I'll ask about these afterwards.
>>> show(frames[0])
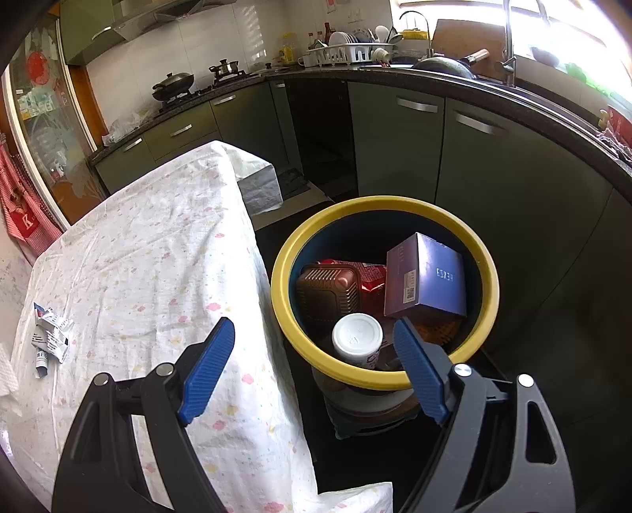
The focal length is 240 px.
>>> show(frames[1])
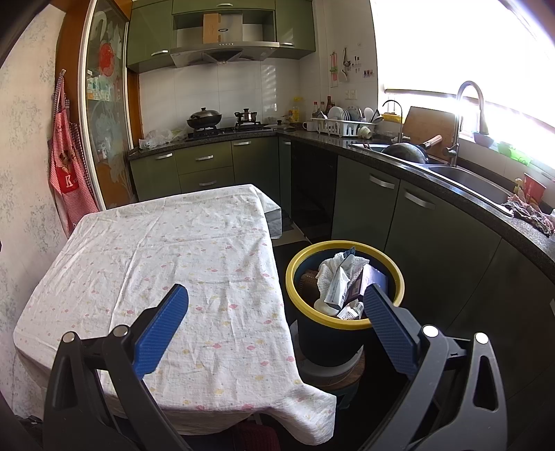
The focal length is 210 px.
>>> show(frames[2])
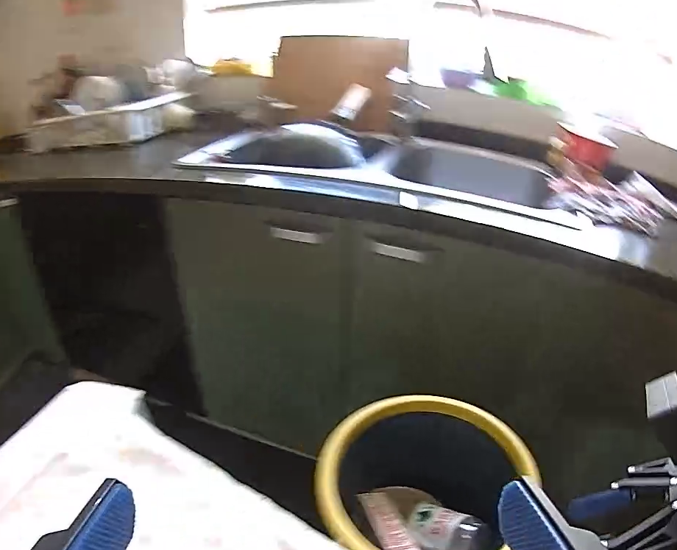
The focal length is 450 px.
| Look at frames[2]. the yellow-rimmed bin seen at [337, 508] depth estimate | 39.3cm. |
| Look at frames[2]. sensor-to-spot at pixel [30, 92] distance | 143.8cm. |
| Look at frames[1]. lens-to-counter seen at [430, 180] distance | 50.1cm. |
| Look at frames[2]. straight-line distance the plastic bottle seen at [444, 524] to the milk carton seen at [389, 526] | 6.6cm. |
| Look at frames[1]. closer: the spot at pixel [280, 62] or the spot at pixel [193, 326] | The spot at pixel [193, 326]. |
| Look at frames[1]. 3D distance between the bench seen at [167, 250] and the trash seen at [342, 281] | 34.8cm. |
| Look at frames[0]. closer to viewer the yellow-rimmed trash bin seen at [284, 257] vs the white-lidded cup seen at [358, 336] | The white-lidded cup. |
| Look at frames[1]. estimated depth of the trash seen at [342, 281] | 35.8cm. |
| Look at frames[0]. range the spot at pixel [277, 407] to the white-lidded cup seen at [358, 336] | 9.7cm. |
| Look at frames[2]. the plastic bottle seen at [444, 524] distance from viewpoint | 45.7cm. |
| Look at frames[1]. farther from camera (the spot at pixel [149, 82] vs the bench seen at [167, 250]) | The spot at pixel [149, 82]. |
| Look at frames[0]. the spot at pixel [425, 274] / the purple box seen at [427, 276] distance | 0.3cm. |
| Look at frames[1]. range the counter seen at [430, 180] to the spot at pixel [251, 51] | 186.5cm. |
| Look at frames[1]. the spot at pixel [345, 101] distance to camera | 151.7cm. |
